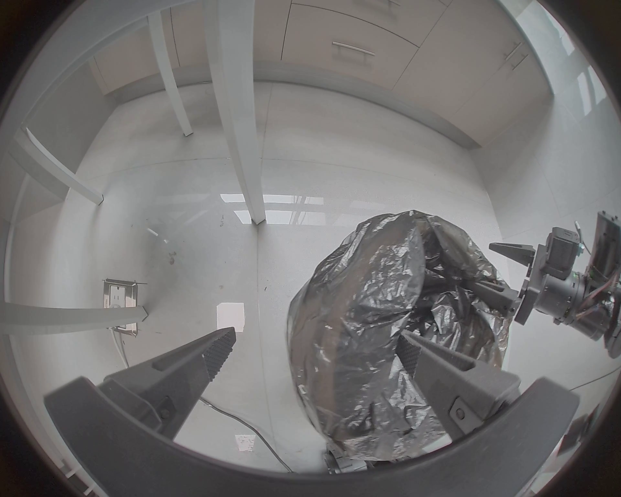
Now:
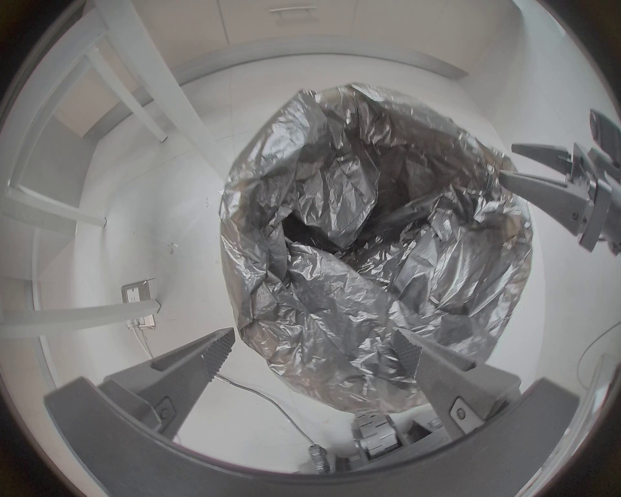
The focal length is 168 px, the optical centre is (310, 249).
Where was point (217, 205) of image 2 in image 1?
[231, 227]
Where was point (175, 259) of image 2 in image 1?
[175, 271]
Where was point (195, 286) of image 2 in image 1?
[192, 306]
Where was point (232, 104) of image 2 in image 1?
[268, 123]
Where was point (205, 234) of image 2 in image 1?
[214, 255]
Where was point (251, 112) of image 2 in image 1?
[284, 139]
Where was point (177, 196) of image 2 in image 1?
[190, 203]
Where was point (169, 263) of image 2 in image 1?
[166, 273]
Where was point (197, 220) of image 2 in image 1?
[208, 237]
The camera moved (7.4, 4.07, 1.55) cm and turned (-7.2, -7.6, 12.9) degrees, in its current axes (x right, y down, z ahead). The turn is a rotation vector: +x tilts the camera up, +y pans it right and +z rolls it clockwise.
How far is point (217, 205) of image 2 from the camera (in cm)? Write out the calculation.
In image 1: (231, 227)
Lens distortion: too large to triangulate
Depth ≈ 33.5 cm
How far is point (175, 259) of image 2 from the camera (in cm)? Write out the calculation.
In image 1: (175, 271)
Lens distortion: too large to triangulate
Depth ≈ 30.9 cm
